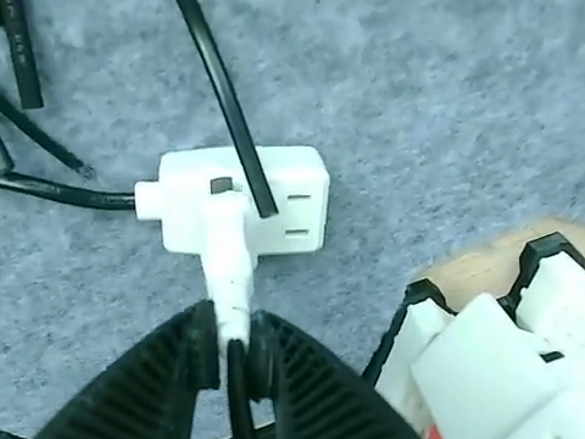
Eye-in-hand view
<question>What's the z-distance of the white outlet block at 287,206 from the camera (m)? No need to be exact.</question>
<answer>0.16 metres</answer>
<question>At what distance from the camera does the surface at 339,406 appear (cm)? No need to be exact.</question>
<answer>10 centimetres</answer>
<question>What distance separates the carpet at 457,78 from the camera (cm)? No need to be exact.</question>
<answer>17 centimetres</answer>
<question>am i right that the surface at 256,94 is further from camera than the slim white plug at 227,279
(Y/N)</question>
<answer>Y</answer>
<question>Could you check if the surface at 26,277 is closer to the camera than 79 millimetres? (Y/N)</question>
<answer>N</answer>
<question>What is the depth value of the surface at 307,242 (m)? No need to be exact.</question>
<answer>0.17 metres</answer>
